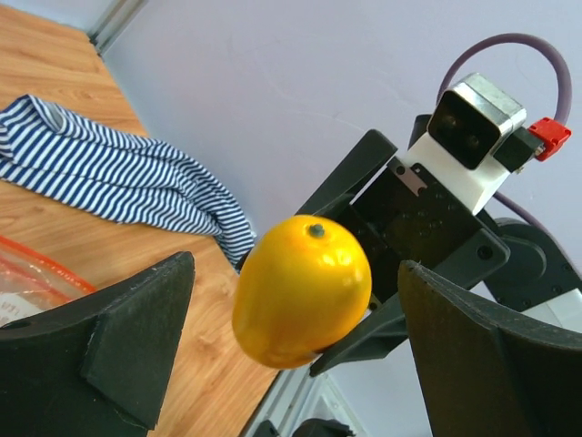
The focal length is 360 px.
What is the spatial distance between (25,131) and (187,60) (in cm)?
33.9

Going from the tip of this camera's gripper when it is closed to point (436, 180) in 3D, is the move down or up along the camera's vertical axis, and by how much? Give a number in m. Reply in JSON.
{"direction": "up", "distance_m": 0.045}

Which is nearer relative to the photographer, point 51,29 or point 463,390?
point 463,390

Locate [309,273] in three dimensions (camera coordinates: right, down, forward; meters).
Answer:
(0.005, 0.021, 0.145)

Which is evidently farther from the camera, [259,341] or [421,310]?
[259,341]

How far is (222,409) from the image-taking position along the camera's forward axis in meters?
0.469

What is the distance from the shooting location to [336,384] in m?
0.716

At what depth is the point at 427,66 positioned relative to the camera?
0.543 meters

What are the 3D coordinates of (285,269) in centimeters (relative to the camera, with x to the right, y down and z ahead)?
(-0.5, 1.9, 14.6)

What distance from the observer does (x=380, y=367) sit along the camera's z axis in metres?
0.678

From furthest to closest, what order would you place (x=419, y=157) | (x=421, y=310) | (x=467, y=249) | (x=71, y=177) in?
1. (x=71, y=177)
2. (x=419, y=157)
3. (x=467, y=249)
4. (x=421, y=310)

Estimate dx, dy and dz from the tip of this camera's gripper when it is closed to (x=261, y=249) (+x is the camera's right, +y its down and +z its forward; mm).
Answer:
(-15, -6, 8)

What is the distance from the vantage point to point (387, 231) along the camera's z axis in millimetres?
234

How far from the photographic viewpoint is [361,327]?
0.591 ft

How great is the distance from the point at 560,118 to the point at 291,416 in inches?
21.39

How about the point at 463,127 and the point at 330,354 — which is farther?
the point at 463,127

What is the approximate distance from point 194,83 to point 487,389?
0.708 metres

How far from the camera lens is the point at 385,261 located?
9.41 inches

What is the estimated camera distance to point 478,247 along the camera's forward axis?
0.195 metres

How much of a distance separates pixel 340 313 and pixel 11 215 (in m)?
0.399

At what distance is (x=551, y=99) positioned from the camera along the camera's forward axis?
0.498 metres

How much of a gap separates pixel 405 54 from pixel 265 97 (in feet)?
0.799

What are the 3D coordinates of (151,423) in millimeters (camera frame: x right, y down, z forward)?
(-45, 63, 110)

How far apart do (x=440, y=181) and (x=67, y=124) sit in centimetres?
45.8

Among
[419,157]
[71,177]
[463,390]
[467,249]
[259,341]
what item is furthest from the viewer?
[71,177]

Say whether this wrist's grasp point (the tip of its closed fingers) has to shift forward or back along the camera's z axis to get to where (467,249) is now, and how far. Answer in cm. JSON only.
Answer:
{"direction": "forward", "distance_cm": 4.7}

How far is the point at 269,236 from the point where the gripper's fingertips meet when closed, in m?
0.019
